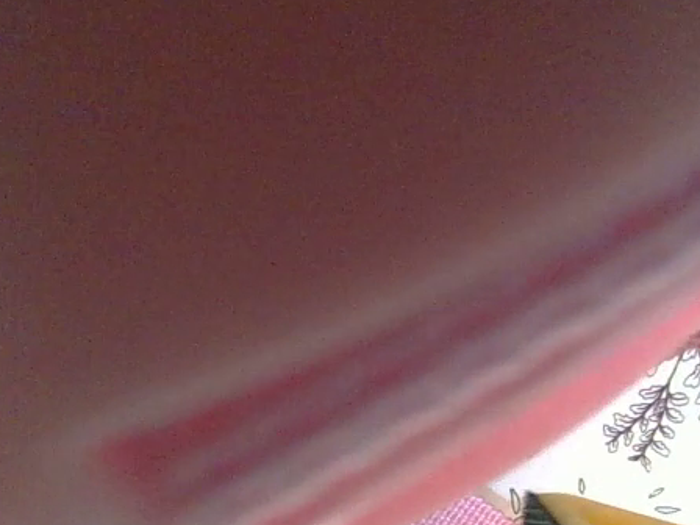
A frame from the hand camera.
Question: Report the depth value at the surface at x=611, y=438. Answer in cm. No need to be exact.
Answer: 12 centimeters.

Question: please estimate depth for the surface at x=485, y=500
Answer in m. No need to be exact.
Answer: 0.11 meters.

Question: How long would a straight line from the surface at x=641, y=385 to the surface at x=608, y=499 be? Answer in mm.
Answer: 24 millimeters.

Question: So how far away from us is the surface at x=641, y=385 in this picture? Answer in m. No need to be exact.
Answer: 0.12 meters.

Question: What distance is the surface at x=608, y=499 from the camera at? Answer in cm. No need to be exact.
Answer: 12 centimeters.

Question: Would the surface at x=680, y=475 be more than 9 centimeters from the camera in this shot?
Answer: Yes.

